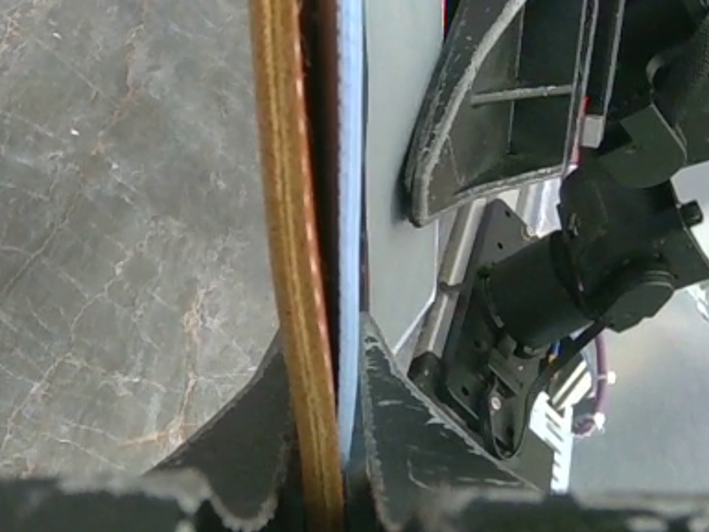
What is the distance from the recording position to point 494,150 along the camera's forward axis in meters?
0.209

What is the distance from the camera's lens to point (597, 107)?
24.0 centimetres

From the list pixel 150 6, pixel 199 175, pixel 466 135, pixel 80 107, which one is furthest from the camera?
pixel 150 6

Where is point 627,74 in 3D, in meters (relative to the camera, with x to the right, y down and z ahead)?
(0.110, -0.078, 0.319)

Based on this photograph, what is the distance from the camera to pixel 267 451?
0.278 feet

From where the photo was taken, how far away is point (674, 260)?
429mm

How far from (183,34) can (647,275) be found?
0.958 feet

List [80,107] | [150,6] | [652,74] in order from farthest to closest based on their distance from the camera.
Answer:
[150,6], [80,107], [652,74]

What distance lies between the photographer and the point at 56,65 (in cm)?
37.8

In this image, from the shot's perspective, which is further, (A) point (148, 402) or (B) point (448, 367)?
(B) point (448, 367)

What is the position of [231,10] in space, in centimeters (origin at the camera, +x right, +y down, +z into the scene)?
(-7.8, -16.2, 49.3)

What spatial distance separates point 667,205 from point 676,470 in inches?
10.89

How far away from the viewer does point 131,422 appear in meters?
0.323

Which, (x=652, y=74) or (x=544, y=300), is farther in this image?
(x=544, y=300)

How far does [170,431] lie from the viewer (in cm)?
33.3

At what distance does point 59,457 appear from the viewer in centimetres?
29.6

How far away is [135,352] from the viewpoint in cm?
33.8

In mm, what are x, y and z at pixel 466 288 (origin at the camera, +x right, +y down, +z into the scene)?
(72, 14, 511)

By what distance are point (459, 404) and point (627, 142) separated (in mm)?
186

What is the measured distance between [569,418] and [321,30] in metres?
0.495

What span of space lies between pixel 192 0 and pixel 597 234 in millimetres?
274

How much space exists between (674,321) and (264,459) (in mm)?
721

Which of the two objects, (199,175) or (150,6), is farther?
(150,6)
